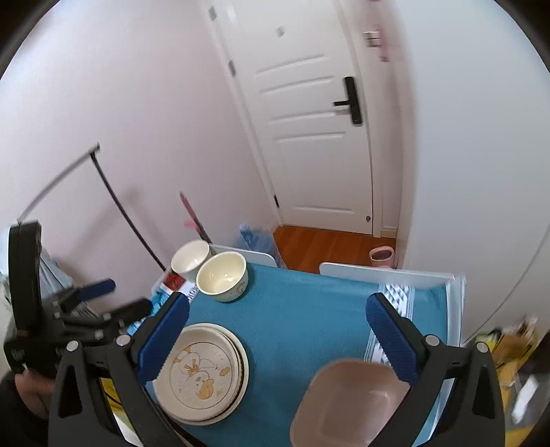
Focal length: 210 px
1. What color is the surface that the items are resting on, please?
They are resting on a blue tabletop.
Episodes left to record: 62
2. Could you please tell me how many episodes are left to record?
There are 62 episodes left to record.
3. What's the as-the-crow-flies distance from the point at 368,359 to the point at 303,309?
0.151 m
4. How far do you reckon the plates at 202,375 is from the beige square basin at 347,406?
0.242 m
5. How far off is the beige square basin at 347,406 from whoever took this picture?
0.195 m
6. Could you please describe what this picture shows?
A black gripper reaches over a tabletop holding tableware and a basin, with a white door in the background.
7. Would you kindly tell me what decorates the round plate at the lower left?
A yellowish cartoon animal design
